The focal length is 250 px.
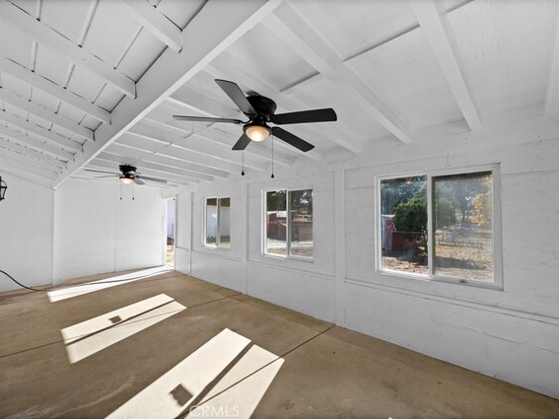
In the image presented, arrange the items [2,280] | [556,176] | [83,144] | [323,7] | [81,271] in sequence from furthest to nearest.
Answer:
[81,271], [2,280], [83,144], [556,176], [323,7]

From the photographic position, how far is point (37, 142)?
12.6 feet

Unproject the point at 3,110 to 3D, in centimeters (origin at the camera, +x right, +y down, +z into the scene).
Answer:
(-309, -110, 291)

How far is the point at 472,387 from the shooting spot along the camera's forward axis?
2.49 metres

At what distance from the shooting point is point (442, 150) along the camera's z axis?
3.03 m

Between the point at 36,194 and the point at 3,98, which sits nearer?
the point at 3,98

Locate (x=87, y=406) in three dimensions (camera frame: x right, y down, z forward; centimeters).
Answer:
(-171, 176, 230)

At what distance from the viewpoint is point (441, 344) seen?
9.81ft

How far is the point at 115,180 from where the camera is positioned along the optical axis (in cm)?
736

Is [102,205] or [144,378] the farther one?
[102,205]

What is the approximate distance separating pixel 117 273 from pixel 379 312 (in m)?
7.42

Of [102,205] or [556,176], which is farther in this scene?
[102,205]

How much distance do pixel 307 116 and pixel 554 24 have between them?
1.57 meters

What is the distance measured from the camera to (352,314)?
3817 mm

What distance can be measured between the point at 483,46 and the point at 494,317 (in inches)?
104

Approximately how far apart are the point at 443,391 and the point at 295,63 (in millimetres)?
3326

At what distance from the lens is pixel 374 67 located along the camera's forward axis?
1.96m

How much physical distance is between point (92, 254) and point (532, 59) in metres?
9.37

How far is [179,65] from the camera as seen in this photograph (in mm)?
1745

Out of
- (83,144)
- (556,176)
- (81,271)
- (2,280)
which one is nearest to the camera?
(556,176)

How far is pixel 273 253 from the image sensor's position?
5.25 meters

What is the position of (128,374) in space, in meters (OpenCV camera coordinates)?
(-1.62, 1.78, 2.77)

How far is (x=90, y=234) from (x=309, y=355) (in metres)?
7.14
